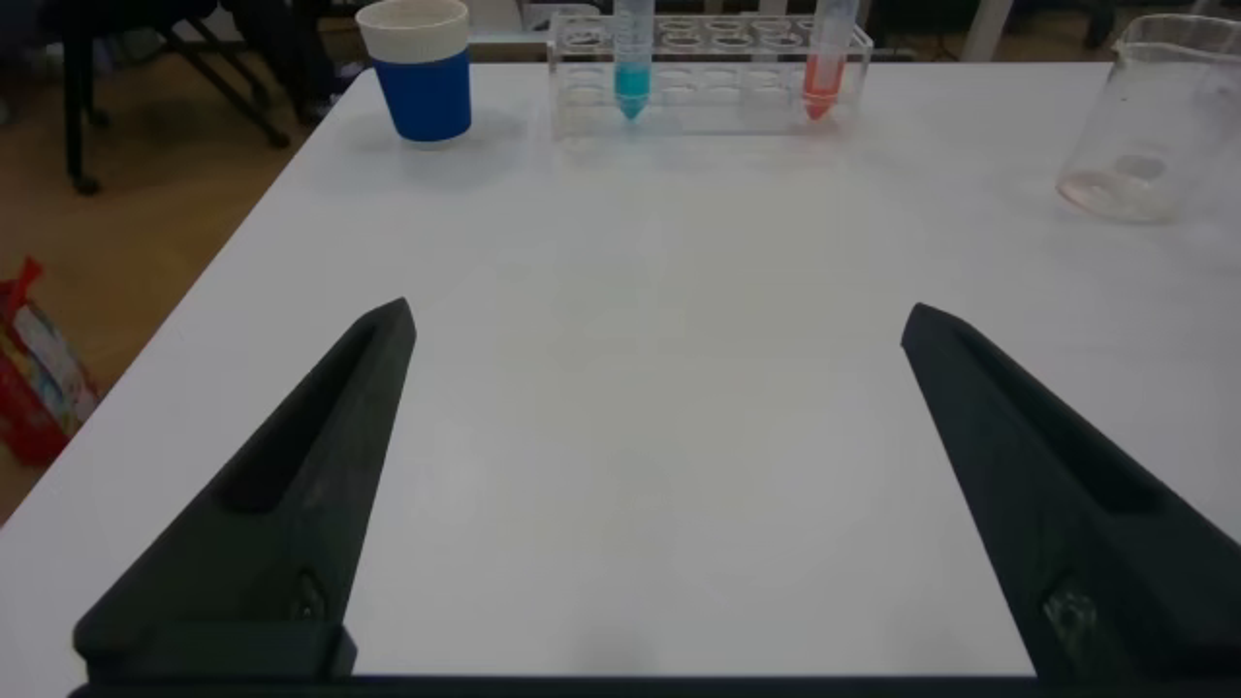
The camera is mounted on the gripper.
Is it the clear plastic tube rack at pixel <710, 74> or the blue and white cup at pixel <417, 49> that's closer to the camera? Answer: The closer one is the blue and white cup.
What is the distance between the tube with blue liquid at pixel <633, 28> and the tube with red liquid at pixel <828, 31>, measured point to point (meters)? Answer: About 0.141 m apart.
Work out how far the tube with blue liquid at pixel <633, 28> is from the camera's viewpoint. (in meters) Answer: It's 0.444 m away.
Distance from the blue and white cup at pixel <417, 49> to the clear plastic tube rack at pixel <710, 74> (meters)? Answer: It comes to 0.275 m.
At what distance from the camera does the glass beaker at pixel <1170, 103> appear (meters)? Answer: Somewhere near 0.360 m.
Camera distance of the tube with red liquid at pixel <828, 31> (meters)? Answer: I'd estimate 0.448 m.
